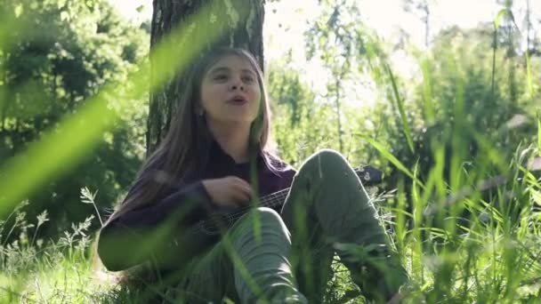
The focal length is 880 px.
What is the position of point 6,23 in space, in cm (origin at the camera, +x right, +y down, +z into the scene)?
(-582, -283, 1944)

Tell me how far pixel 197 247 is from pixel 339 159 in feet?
1.90

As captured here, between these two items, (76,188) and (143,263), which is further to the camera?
(76,188)

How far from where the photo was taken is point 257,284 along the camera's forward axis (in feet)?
6.99

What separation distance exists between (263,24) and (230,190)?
58.1 inches

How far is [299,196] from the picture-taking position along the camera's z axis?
2643 mm

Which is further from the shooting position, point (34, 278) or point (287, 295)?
point (34, 278)

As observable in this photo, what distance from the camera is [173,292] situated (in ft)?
8.77

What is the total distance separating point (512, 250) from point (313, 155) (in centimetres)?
87

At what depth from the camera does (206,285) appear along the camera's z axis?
250 cm

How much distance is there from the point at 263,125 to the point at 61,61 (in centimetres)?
1914

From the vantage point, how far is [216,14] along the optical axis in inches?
154

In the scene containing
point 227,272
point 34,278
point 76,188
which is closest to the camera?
point 227,272

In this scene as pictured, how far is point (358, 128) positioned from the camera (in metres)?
23.7

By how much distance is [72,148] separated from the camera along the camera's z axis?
25531mm

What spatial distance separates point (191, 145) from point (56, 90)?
19272 mm

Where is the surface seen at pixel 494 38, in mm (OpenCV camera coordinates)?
(459, -232, 1807)

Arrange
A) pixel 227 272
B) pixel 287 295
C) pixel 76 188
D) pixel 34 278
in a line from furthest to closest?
pixel 76 188 → pixel 34 278 → pixel 227 272 → pixel 287 295

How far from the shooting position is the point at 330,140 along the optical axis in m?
2.62

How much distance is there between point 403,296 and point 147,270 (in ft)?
3.98

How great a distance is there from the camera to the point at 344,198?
255 centimetres

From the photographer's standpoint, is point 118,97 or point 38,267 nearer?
point 38,267

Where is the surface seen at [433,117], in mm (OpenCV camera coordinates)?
(314, -66, 1696)
